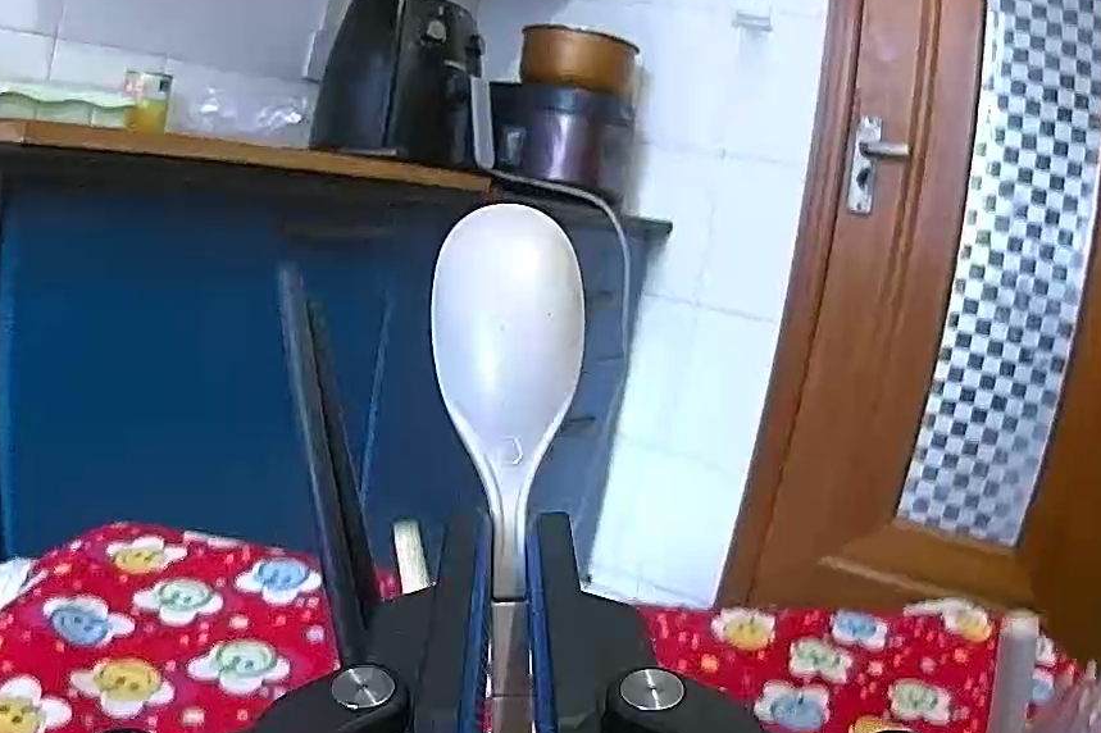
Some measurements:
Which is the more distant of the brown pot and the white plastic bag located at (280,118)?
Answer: the brown pot
